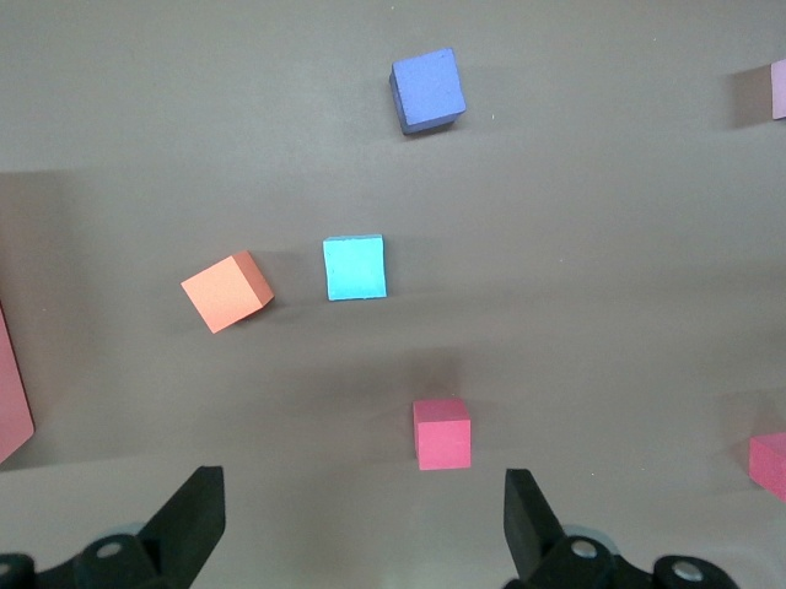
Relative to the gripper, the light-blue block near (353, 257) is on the left.
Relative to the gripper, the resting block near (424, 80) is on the right.
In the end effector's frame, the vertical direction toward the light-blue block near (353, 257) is up.
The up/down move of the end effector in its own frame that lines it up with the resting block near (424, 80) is 24.3 centimeters up.
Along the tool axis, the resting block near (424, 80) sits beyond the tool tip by 30.2 centimeters.
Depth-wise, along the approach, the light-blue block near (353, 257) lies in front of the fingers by 31.9 centimeters.
